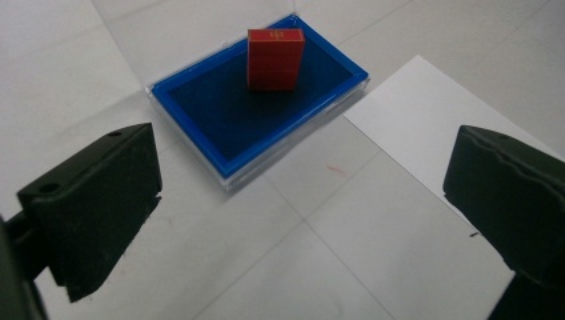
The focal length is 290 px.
I want to know how far the blue tray at x=200, y=126 is from the red block at x=276, y=59.
6.3 cm.

What's the z-distance of the blue tray at x=200, y=126 from the camera?
18.1 cm.

For the surface at x=393, y=23 and the surface at x=45, y=139, how much farther from the camera is the first?
9.0 cm.

What's the z-distance of the red block at x=276, y=59 from the camera?
18.0 cm.

Depth check: is the surface at x=184, y=211 in front of the surface at x=179, y=23 from the camera's point of view? (Y/N)
Y.

is the surface at x=387, y=286 closer than 30 cm to the camera
(Y/N)
Y.

How far away does the surface at x=503, y=120 sit from the point where this was shot?
22.8 cm.

Could you estimate how far the surface at x=539, y=34 is from the camera?
28.7 cm.

